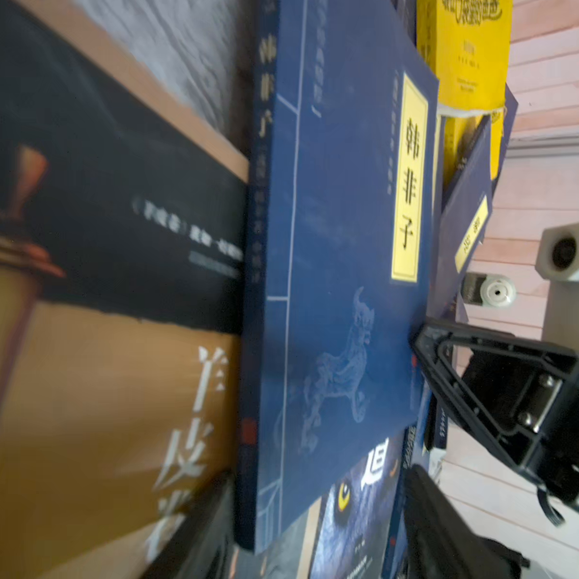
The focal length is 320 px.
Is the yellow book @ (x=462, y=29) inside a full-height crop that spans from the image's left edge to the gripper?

no

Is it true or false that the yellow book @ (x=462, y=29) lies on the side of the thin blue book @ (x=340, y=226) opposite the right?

false

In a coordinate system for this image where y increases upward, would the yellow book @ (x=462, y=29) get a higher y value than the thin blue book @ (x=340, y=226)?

yes

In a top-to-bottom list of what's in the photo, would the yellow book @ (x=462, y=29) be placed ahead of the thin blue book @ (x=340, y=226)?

yes

